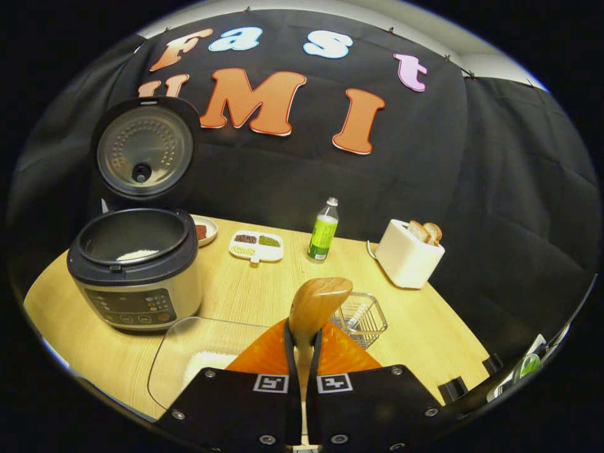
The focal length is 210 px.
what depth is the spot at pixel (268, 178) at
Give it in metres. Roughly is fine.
Around 0.73 metres
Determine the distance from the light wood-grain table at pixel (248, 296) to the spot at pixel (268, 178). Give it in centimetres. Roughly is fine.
Around 50 centimetres
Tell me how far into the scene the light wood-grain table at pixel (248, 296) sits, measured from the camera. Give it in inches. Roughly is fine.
Around 16 inches
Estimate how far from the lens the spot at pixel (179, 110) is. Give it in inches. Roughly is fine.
Around 9 inches
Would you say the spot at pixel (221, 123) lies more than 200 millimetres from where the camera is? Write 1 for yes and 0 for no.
1
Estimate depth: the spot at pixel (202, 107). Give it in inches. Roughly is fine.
Around 23 inches
